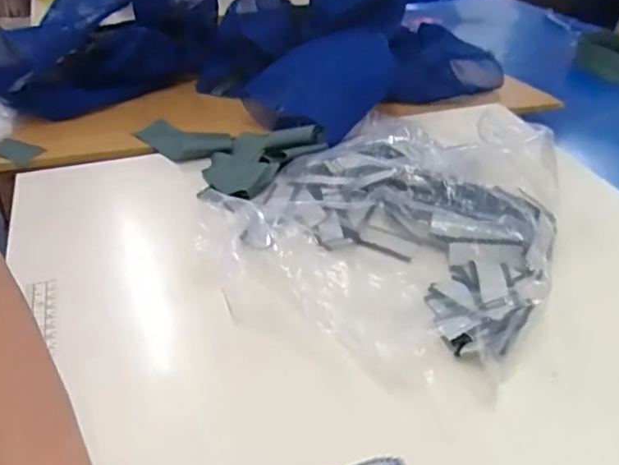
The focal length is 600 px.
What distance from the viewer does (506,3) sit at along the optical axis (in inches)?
50.70

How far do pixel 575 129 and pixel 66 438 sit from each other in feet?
2.893

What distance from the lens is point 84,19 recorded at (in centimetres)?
70.5

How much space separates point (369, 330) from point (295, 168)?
200 mm

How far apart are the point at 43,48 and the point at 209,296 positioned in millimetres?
480

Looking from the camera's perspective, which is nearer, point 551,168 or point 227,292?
point 227,292

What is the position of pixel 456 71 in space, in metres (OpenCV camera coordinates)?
(0.179, -0.200, 0.759)

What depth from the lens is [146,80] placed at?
738 mm

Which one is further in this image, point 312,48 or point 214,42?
point 214,42

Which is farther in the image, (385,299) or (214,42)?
(214,42)

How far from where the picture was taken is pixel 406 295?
0.425 metres

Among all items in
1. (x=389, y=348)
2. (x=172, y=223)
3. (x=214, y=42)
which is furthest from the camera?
(x=214, y=42)

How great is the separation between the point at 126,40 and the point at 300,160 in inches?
12.31

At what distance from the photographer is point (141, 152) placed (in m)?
0.585

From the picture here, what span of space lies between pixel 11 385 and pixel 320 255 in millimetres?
236

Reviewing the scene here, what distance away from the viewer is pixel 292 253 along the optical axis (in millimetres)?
440

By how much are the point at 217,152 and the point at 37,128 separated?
0.717ft

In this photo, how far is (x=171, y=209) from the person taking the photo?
516 mm

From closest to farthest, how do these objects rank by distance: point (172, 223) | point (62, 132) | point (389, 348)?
point (389, 348), point (172, 223), point (62, 132)

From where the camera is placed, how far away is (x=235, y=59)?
72.9 cm

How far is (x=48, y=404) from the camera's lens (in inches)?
10.62

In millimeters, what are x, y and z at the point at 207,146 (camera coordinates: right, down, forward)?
(-103, -85, 583)

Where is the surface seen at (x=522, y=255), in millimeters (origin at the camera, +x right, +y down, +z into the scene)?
(153, 16, 457)
